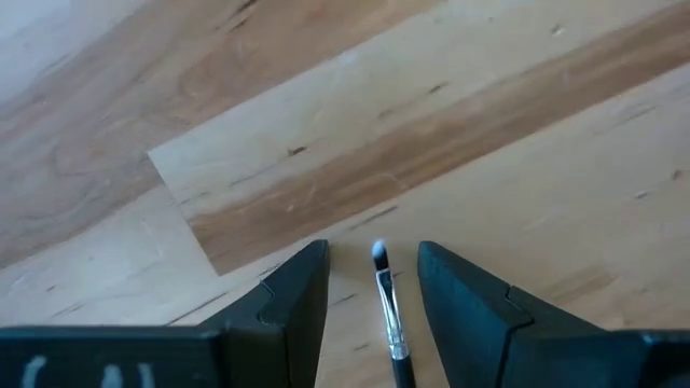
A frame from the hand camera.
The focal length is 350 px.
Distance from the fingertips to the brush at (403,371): 0.042 meters.
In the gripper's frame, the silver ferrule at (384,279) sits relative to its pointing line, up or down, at 0.007 meters down.
